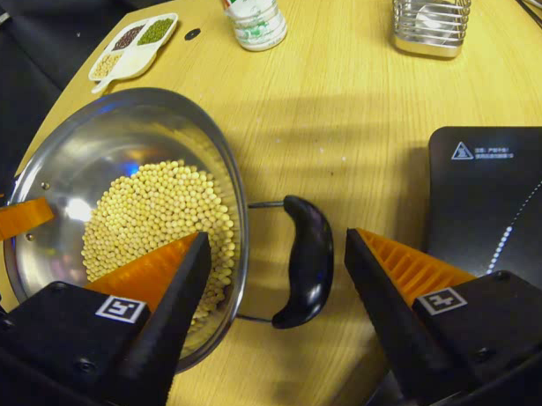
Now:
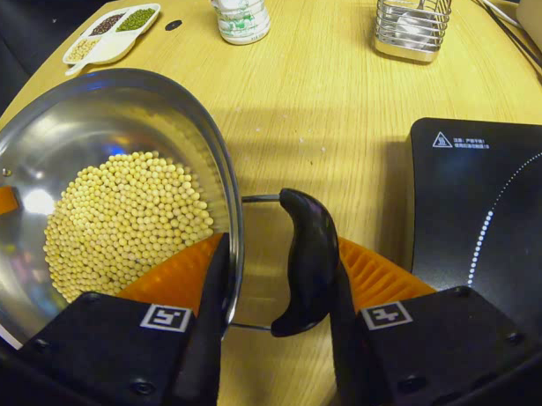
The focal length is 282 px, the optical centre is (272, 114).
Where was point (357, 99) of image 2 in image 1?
[379, 102]
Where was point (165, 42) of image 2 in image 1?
[185, 53]
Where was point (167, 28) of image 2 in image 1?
[186, 38]
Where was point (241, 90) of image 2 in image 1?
[262, 99]
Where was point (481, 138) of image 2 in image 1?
[505, 147]
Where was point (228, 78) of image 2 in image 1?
[249, 87]
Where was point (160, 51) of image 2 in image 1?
[182, 62]
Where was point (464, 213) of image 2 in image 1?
[482, 231]
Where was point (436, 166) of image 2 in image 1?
[455, 180]
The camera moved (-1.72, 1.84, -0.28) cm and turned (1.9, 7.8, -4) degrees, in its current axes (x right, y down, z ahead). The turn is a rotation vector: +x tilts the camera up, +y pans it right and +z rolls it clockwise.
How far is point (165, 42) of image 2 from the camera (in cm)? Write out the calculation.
Same point in image 1: (185, 53)
Lens distortion: too large to triangulate
Depth by eye ≈ 38.5 cm
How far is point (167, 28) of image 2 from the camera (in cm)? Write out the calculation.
Same point in image 1: (186, 38)
Lens distortion: too large to triangulate
Depth by eye ≈ 41.3 cm
